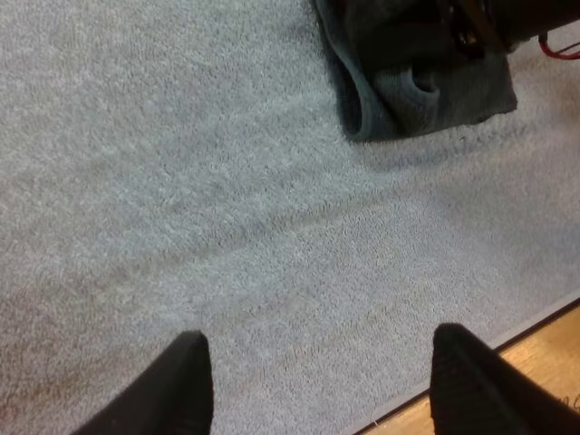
Quick one: depth of pixel (x=434, y=267) in mm? Answer: 402
Say the depth of pixel (x=133, y=188). I need it in mm. Answer: 322
Please verify whether the lens is less than 200 mm from pixel (x=354, y=238). Answer: no
What is the direct line distance between pixel (x=519, y=235) and pixel (x=354, y=238) in mm? Answer: 151
